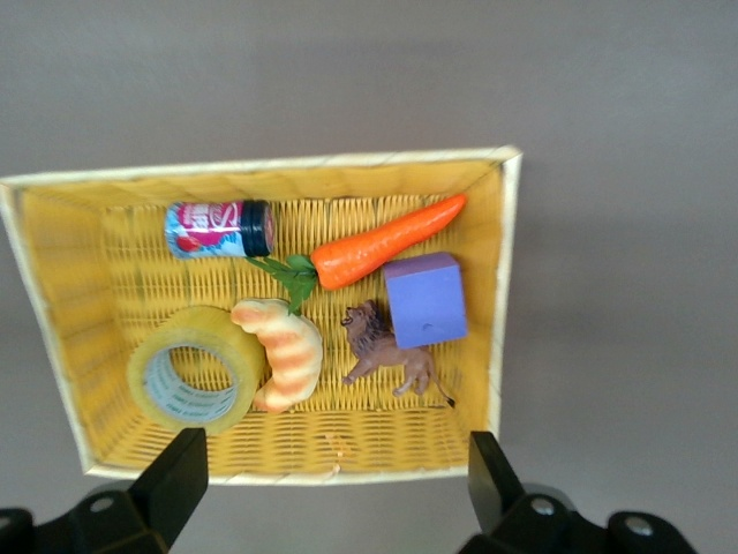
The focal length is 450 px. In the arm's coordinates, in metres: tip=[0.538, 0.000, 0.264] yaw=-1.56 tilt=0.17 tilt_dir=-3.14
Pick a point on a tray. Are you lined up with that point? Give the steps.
Tray: pixel (290, 165)
Spot straight below the gripper: (356, 273)
Gap right in the picture ≈ -0.045 m
Gap up in the picture ≈ 0.090 m
Picture right, in the arm's axes = (cos(yaw), sin(yaw)) = (cos(-1.56), sin(-1.56)) = (0.011, -1.000)
Picture up, in the arm's axes = (-sin(yaw), cos(yaw)) = (1.000, 0.011)
Move = gap right * picture right + gap up * picture up = -0.045 * (0.011, -1.000) + 0.090 * (1.000, 0.011) = (0.090, 0.046) m
New position = tip + move = (0.538, 0.000) + (0.090, 0.046) = (0.628, 0.046) m
Length of the move = sqrt(0.090^2 + 0.046^2) = 0.101 m
Lined up (within 0.02 m)? 0.101 >= 0.02, so no
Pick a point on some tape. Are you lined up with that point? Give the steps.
Tape: pixel (194, 384)
Spot straight below the gripper: (356, 273)
Gap right in the picture ≈ -0.168 m
Gap up in the picture ≈ -0.125 m
Picture right, in the arm's axes = (cos(yaw), sin(yaw)) = (cos(-1.56), sin(-1.56)) = (0.011, -1.000)
Picture up, in the arm's axes = (-sin(yaw), cos(yaw)) = (1.000, 0.011)
Move = gap right * picture right + gap up * picture up = -0.168 * (0.011, -1.000) + (-0.125) * (1.000, 0.011) = (-0.127, 0.167) m
New position = tip + move = (0.538, 0.000) + (-0.127, 0.167) = (0.411, 0.167) m
Length of the move = sqrt((-0.127)^2 + 0.167^2) = 0.210 m
Lined up (within 0.02 m)? 0.210 >= 0.02, so no
